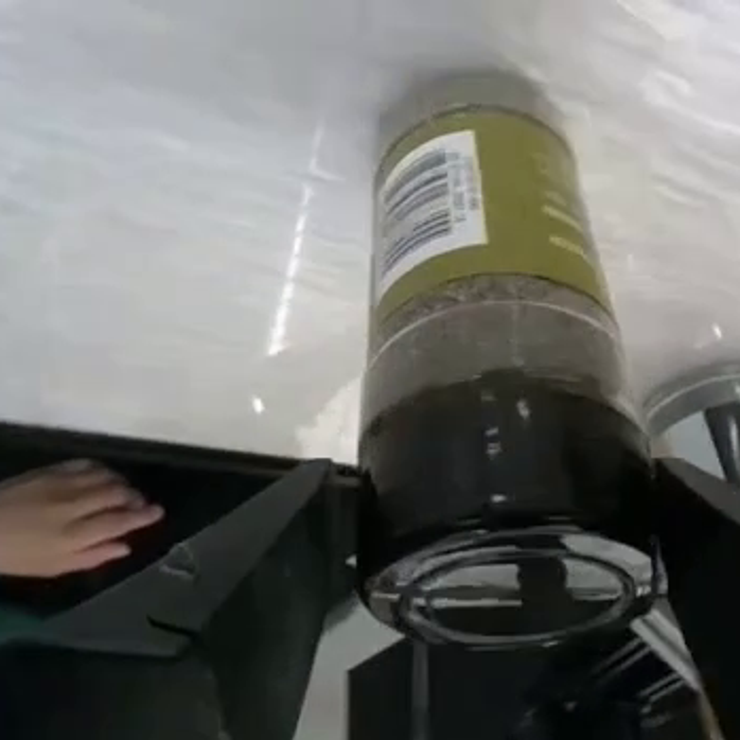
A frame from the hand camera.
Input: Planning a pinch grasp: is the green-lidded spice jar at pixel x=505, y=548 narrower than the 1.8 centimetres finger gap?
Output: no
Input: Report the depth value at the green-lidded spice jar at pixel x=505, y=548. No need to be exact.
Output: 9 centimetres
